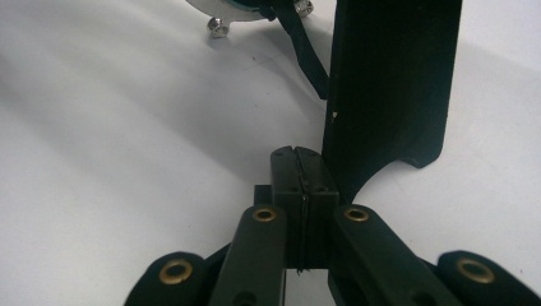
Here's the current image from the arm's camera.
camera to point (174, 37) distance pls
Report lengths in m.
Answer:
0.156 m
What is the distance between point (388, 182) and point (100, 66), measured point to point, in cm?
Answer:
15.0 cm
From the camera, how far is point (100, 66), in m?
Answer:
0.139 m
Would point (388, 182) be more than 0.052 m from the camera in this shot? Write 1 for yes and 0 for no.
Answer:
1
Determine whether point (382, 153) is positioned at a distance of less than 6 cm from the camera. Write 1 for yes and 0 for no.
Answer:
0
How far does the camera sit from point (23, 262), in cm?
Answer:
9.1 cm
